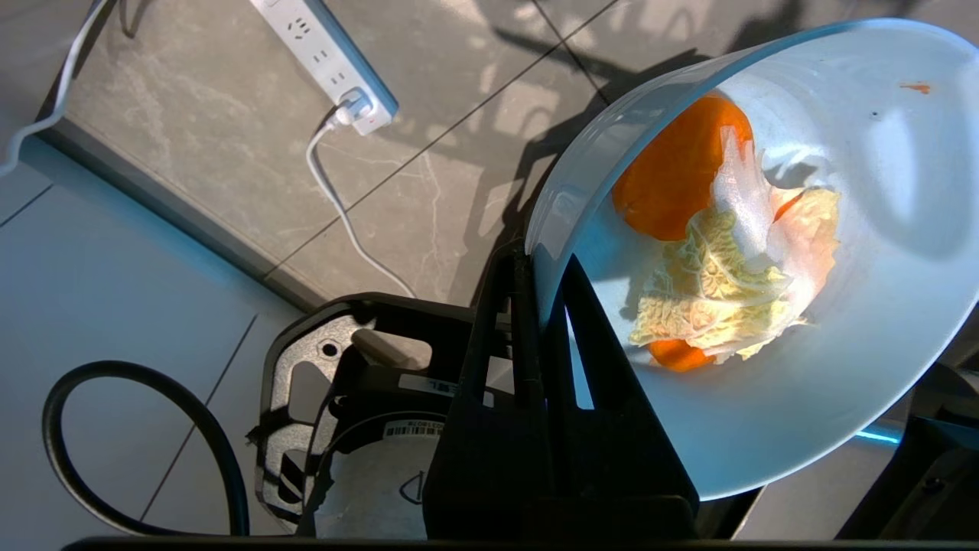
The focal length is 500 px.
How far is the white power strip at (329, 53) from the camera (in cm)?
58.5
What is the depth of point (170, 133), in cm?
70.3
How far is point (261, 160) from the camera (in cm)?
71.8
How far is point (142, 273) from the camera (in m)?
0.71
